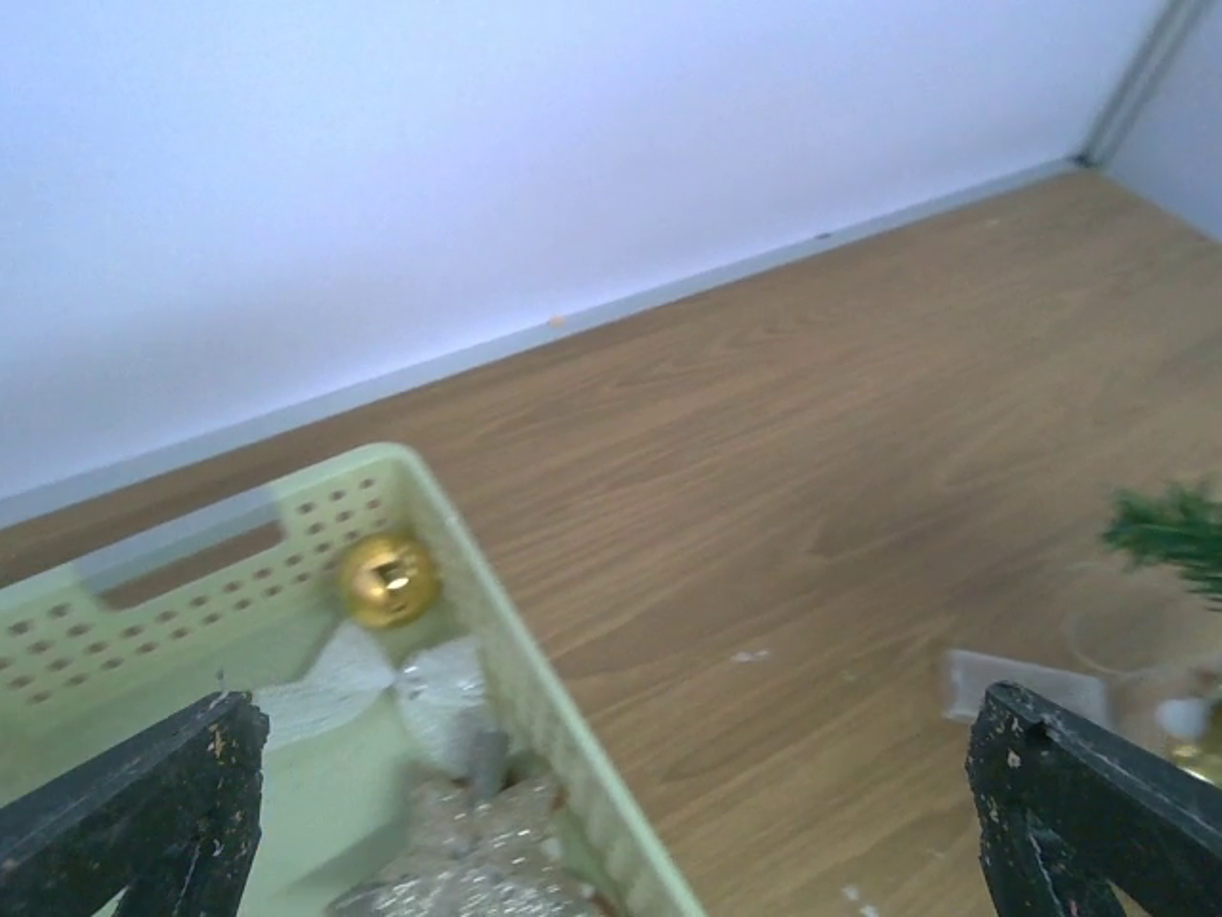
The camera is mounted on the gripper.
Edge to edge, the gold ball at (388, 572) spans 4.7cm.
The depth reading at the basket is 33.0cm.
